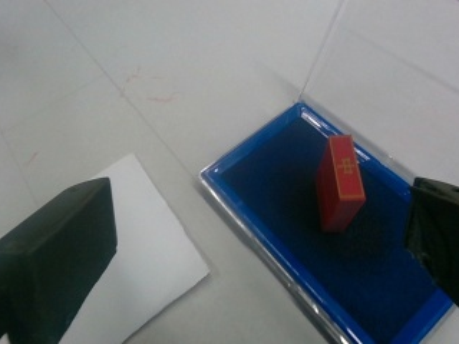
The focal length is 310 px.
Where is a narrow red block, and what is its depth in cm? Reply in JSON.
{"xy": [342, 197], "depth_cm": 13.0}
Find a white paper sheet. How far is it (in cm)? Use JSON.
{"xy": [158, 267], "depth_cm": 17.5}
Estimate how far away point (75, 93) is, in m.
0.25
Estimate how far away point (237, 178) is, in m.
0.18
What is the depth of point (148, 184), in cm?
20.3
